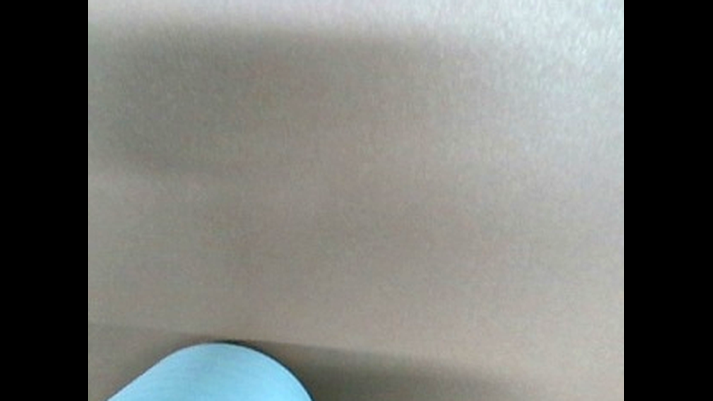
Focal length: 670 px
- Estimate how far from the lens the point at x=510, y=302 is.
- 184 mm
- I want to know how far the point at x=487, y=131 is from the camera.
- 175 mm
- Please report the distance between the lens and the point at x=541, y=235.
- 179 mm
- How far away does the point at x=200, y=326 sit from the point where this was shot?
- 192 mm
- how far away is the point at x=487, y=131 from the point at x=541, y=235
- 32 mm
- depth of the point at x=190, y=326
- 192 mm
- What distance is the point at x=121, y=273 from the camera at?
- 190 mm
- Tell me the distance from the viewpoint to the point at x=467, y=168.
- 177 mm
